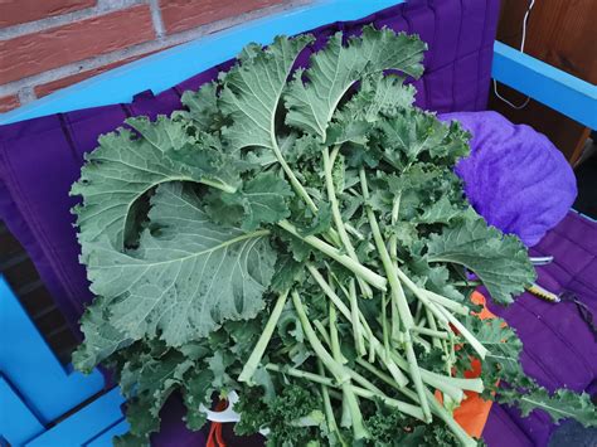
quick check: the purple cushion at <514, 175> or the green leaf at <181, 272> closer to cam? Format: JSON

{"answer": "green leaf"}

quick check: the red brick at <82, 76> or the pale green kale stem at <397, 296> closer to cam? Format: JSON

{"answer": "pale green kale stem"}

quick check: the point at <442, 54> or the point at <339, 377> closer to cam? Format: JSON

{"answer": "point at <339, 377>"}

